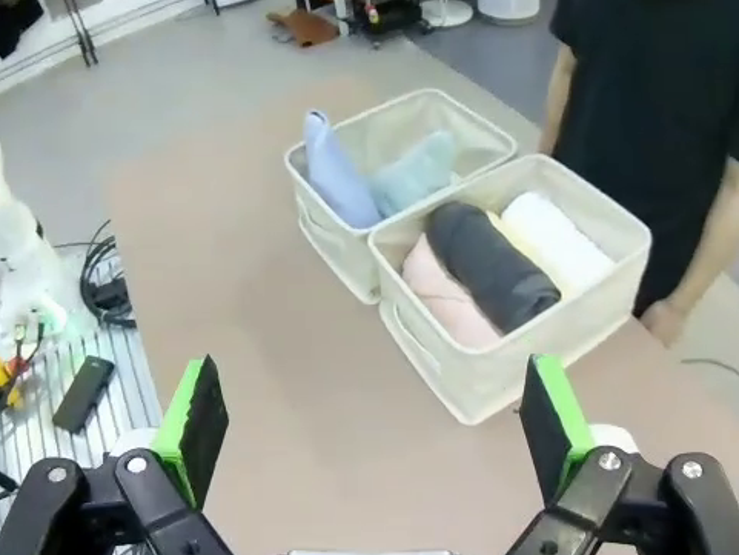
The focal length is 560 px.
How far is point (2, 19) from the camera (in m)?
3.303
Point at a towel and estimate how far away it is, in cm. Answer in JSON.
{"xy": [512, 291], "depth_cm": 57.8}
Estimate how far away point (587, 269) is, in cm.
65.0
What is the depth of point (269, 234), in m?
0.888
